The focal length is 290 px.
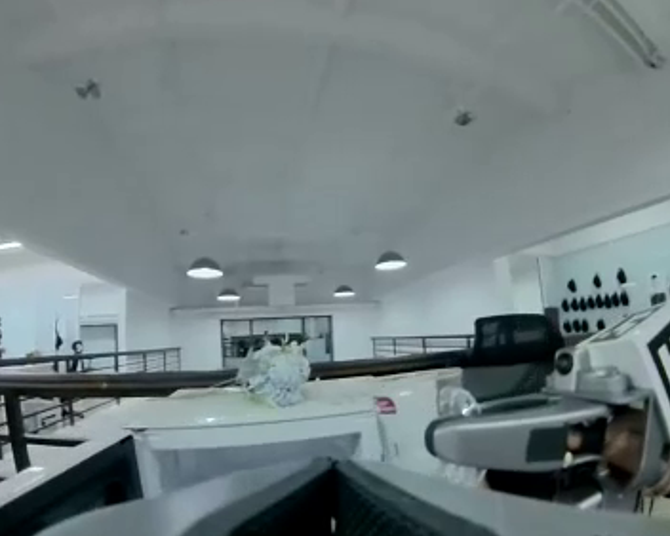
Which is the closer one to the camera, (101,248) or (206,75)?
(206,75)

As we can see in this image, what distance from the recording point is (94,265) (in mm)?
3186

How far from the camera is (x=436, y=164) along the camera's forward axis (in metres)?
3.991

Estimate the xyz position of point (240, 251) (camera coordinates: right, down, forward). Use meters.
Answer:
(-2.038, -0.381, 6.117)

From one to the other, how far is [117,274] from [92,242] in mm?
845

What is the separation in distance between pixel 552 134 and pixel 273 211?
430.0 cm

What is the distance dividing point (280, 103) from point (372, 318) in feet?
20.510

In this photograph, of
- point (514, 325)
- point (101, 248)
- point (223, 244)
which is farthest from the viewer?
point (223, 244)

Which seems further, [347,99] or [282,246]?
[282,246]

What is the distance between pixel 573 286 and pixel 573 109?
3099 mm

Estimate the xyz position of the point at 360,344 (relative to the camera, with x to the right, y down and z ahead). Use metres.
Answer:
(0.724, 2.151, 7.793)

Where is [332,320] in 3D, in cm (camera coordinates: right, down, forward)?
(-8.2, 144.6, 784.3)

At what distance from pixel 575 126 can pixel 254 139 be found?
3.816 meters

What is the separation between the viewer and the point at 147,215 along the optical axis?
4.392 meters

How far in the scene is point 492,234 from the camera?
4021 millimetres

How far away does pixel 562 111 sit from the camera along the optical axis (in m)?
2.766

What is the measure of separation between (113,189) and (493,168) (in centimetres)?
525.8

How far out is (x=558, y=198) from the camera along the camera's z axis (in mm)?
3022

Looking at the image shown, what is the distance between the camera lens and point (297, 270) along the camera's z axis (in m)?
7.442

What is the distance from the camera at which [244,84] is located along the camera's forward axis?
8.543 feet

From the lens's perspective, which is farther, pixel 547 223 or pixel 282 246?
pixel 282 246

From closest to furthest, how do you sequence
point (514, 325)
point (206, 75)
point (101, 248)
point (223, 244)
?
point (514, 325), point (206, 75), point (101, 248), point (223, 244)

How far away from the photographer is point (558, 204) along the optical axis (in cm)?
302.8
